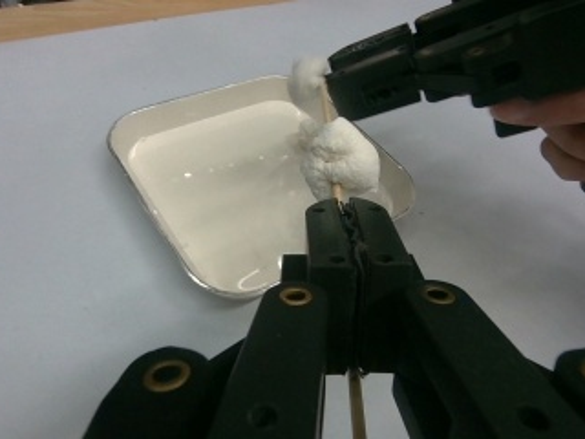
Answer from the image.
### How far back from the lens is the point at (382,152)? (in cm) Round it.
26 cm.

### Where along the depth axis is the point at (169,372), counting from the camera? (in cm) Round it.
6 cm.

### Of the point at (119,48) and the point at (499,255), which is a longer way from the camera?
The point at (119,48).

### What's the depth of the point at (509,278) in this frame? (in cm) Round it.
24 cm.

### Of the point at (26,403) and the point at (372,216), which one is farther from the camera?
The point at (26,403).

### What's the length of the vector from the point at (509,278) to the point at (372,216)? (in cm) Round it.
18 cm.

### How far apart are the point at (26,403) and the point at (169,372) in real space, point to point? (in cm) Round it.
15 cm.

